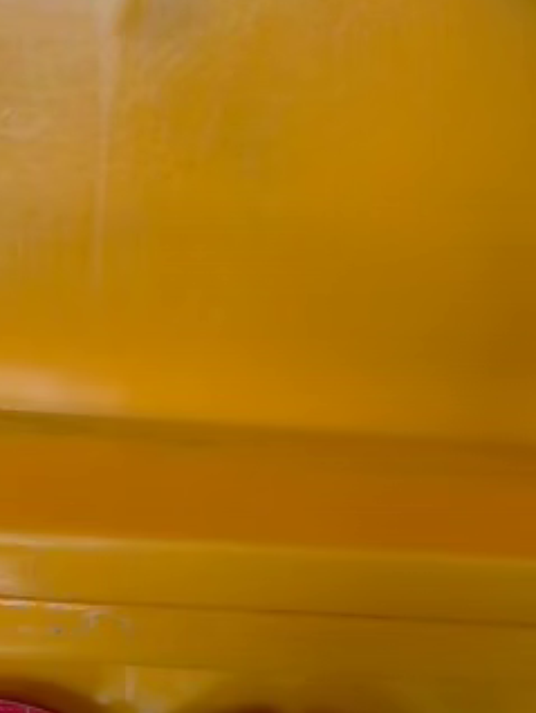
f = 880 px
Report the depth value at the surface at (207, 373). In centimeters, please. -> That's 23.5 centimeters.
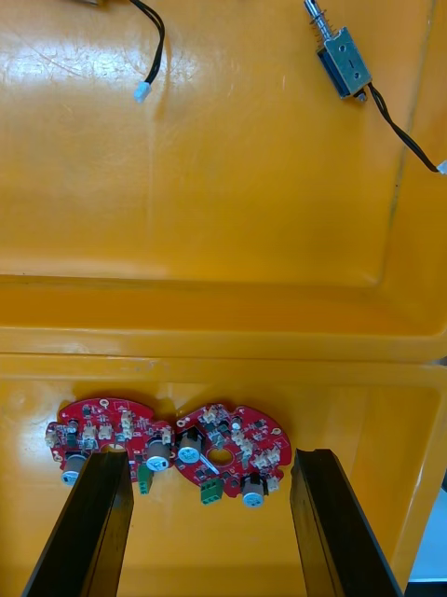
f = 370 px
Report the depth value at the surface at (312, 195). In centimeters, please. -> That's 22.5 centimeters.
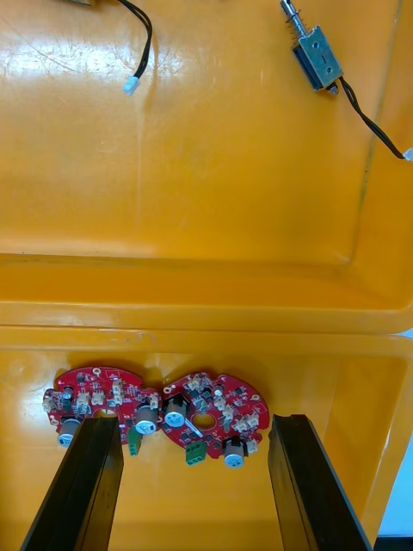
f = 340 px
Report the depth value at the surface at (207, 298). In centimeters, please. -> That's 18.9 centimeters.
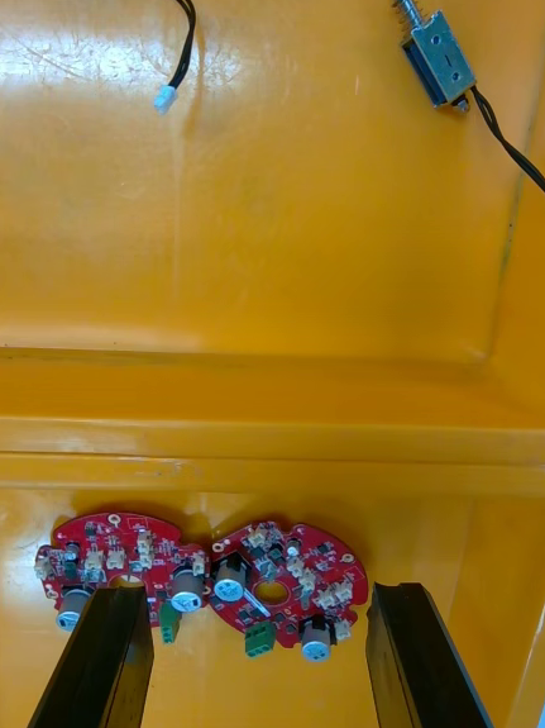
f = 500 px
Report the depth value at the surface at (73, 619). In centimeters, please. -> That's 25.8 centimeters.
